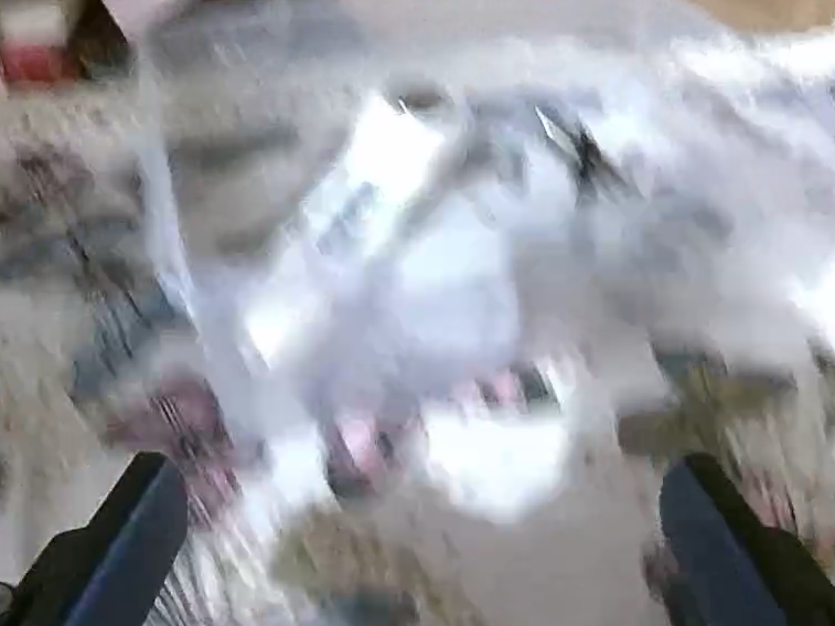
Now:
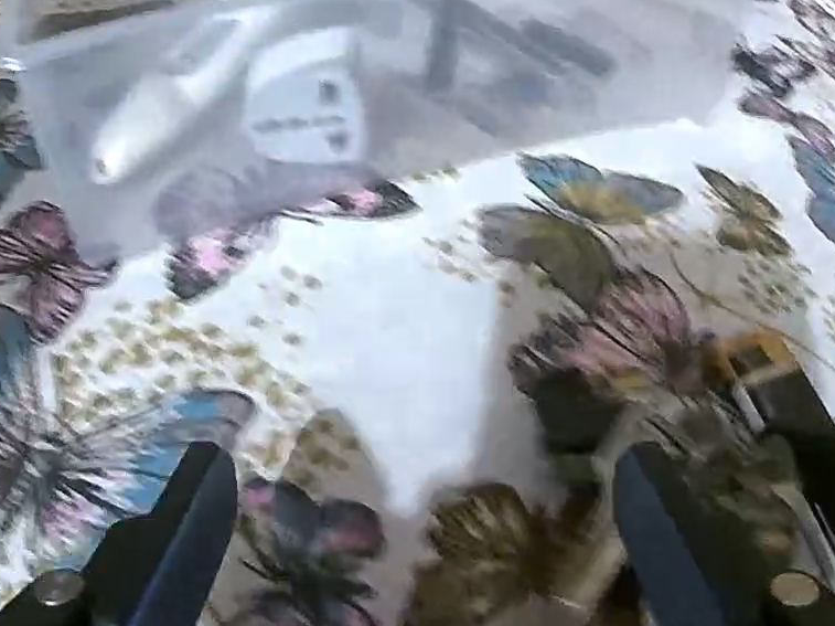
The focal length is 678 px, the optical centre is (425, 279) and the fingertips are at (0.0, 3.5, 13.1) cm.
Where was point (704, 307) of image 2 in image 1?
[809, 498]
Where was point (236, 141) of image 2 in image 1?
[380, 317]
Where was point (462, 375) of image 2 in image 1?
[602, 580]
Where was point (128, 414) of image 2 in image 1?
[297, 621]
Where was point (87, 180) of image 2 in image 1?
[232, 353]
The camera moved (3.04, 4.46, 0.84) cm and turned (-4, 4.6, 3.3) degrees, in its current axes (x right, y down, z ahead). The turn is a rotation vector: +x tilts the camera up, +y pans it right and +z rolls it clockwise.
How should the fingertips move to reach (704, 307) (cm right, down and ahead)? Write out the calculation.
Same point in image 1: (809, 498)
Lens distortion: too large to triangulate
Depth by eye: about 19.7 cm
Right of the camera: about 8.6 cm
Down from the camera: about 0.9 cm
From the fingertips = (right, down, depth) - fingertips = (8.6, 0.9, 19.7) - (0.0, 3.5, 13.1) = (8.6, -2.6, 6.6) cm
Is that point where the fingertips would close? no
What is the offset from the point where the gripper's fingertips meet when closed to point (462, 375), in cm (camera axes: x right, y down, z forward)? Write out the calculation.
Same point in image 1: (602, 580)
Lens distortion: too large to triangulate
Depth by eye: about 17.3 cm
Right of the camera = (x - centre x) * depth / focal length = (462 - 425) * 17.3 / 678 = 0.9 cm
Down from the camera = (y - centre y) * depth / focal length = (375 - 279) * 17.3 / 678 = 2.4 cm
From the fingertips = (right, down, depth) - fingertips = (0.9, 2.4, 17.3) - (0.0, 3.5, 13.1) = (0.9, -1.1, 4.2) cm
Is that point where the fingertips would close? no
